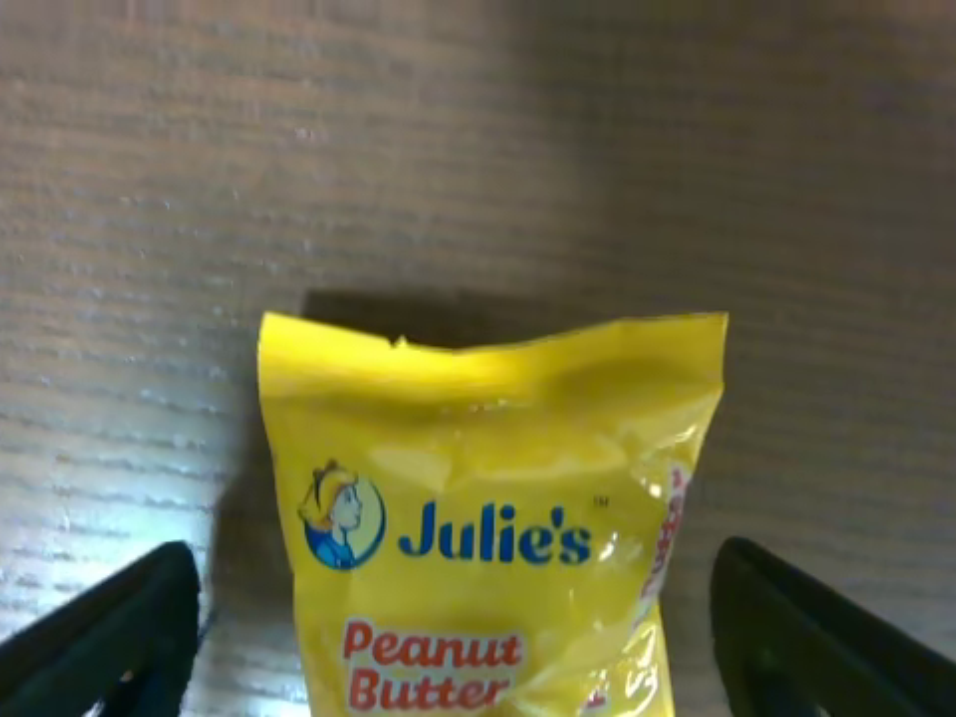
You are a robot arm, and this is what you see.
the depth at the yellow packet?
I'd say 8 cm.
